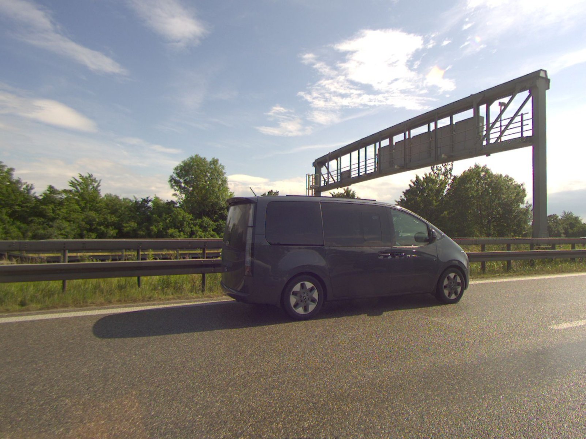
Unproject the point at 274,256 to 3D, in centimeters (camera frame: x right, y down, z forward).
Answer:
(-28, 56, 558)

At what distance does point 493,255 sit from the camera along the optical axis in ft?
38.6

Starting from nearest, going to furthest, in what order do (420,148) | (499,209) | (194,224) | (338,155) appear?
(420,148) < (338,155) < (194,224) < (499,209)

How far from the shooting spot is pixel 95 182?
42.2 m

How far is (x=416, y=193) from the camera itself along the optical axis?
144 ft

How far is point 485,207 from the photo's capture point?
46.1 meters

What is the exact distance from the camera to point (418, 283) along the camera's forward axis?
6756mm

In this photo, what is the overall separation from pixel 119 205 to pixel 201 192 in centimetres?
852

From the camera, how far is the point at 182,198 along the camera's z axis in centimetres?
3521

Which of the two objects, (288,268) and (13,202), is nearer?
(288,268)

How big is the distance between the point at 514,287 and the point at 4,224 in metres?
34.4

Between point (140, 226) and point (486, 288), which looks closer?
point (486, 288)

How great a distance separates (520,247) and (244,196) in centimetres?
1289

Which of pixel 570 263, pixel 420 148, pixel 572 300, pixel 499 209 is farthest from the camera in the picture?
pixel 499 209

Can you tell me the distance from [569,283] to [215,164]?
31.2 metres

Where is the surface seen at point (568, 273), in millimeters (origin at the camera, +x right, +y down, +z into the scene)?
(8942, 1676, 11355)

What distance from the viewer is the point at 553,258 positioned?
13932mm

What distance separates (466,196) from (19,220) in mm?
45388

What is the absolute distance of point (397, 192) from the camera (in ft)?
142

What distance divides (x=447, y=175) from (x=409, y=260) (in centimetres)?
4420

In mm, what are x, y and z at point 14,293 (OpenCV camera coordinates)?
(-5355, 1369, 7156)

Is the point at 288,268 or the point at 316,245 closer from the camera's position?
the point at 288,268

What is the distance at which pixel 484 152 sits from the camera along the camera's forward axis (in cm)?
1779
